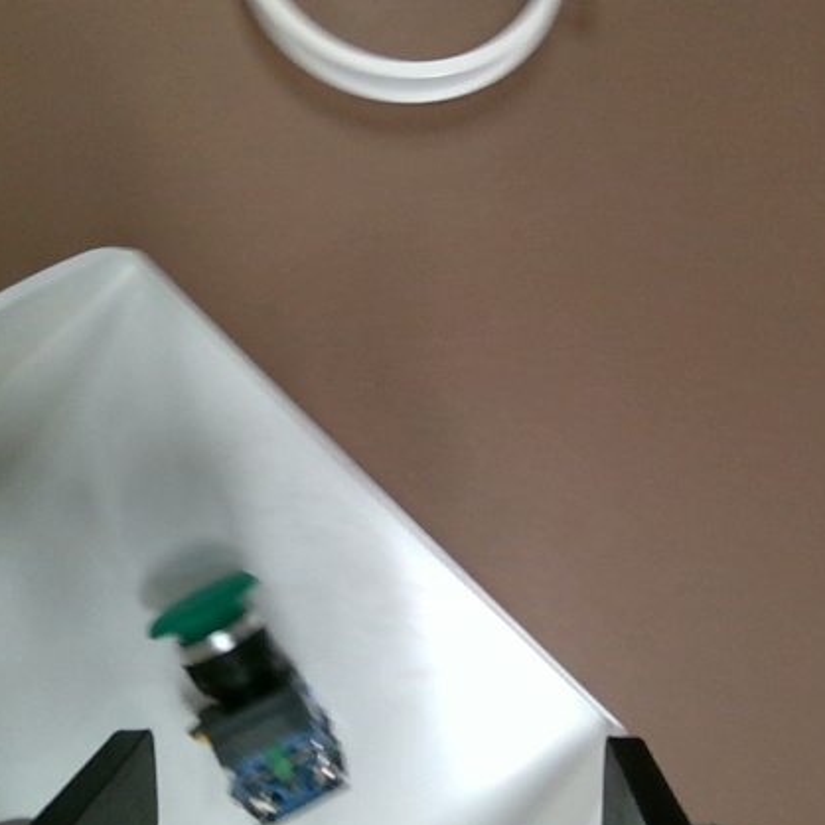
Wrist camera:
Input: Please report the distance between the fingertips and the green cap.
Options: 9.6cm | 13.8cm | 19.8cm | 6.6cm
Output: 13.8cm
